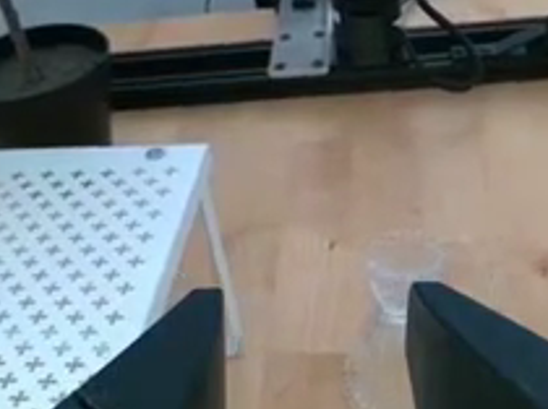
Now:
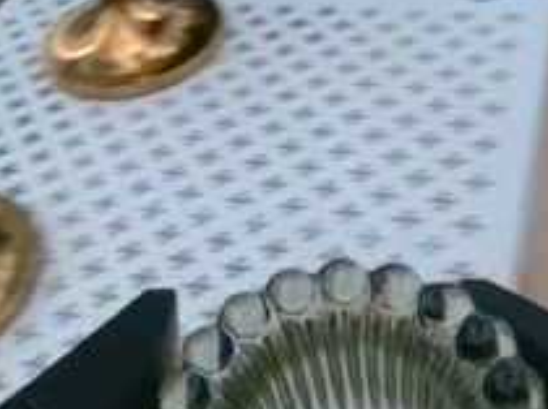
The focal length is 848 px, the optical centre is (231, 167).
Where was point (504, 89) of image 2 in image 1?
[154, 223]
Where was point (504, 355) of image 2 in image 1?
on the gripper
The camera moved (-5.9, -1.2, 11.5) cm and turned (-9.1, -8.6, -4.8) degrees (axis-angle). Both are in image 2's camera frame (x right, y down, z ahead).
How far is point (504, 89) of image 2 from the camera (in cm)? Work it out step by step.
Match in image 1: (154, 223)
Lens distortion: small
Without the rotation = (154, 223) rotated by (9.1, 8.6, 4.8) degrees = (283, 87)
Shift in x = 283 − 504 = -221 px
Pixels from centre = 283 − 231 = 52 px
Depth = (focal length × move right − pixels from centre × move ahead) / shift = (848 × (-5.9) − 52 × 11.5) / (-221) = (-5003.2 − 598) / (-221) = -5601.2 / (-221) = 25.3 cm
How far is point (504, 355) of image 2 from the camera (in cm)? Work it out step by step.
Match in image 1: it moves with the camera, so can't triangulate
Depth ≈ 7.9 cm
